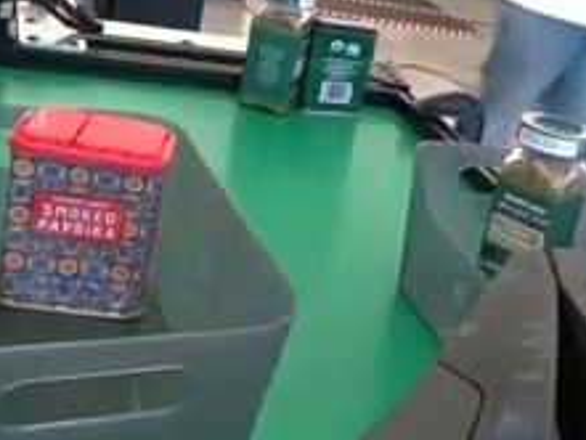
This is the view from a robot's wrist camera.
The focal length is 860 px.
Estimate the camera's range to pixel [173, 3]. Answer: Approximately 2649 mm.
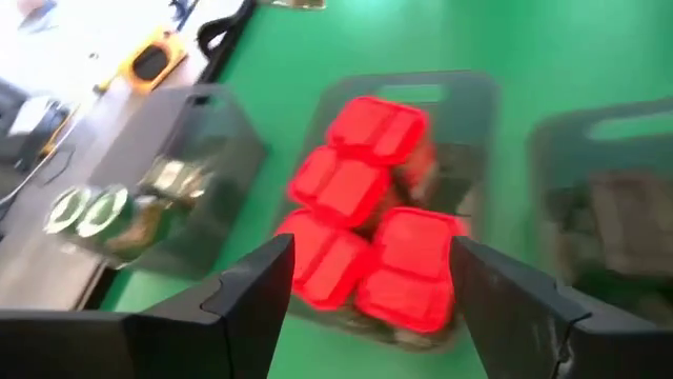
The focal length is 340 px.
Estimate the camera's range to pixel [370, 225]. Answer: Approximately 232 mm.
